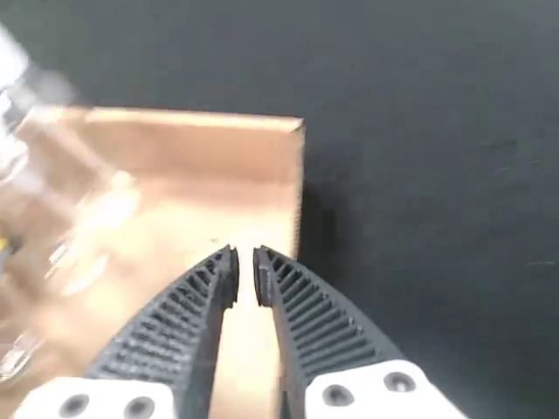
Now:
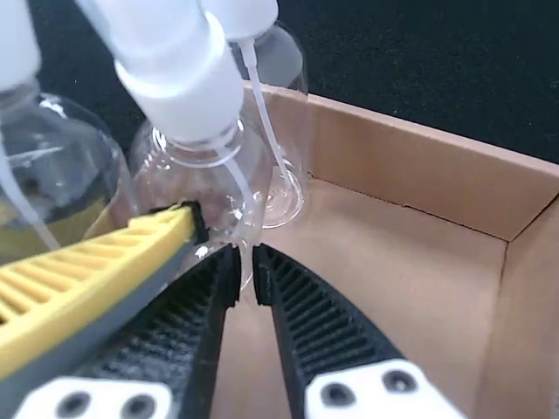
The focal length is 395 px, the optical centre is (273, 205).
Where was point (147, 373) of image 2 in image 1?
on the gripper
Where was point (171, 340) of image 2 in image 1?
on the gripper
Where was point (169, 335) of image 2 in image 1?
on the gripper
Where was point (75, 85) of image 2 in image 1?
out of view
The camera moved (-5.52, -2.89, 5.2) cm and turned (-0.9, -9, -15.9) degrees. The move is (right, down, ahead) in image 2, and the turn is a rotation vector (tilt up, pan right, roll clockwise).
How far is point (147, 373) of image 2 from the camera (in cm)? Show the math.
Match in image 1: it moves with the camera, so can't triangulate
Depth ≈ 8.0 cm
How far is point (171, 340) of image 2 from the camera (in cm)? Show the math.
Match in image 1: it moves with the camera, so can't triangulate
Depth ≈ 8.8 cm
